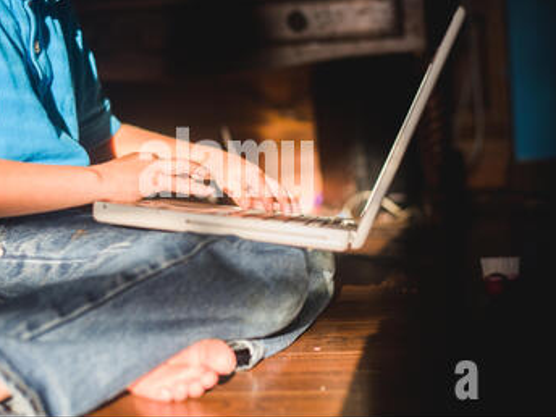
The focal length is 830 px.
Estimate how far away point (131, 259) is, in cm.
66.2
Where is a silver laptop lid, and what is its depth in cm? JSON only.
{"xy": [406, 133], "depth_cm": 70.9}
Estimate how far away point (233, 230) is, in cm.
68.4
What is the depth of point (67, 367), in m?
0.60
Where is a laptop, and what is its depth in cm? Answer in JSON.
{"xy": [288, 223], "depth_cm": 66.0}
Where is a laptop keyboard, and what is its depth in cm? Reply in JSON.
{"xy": [296, 219], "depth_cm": 69.1}
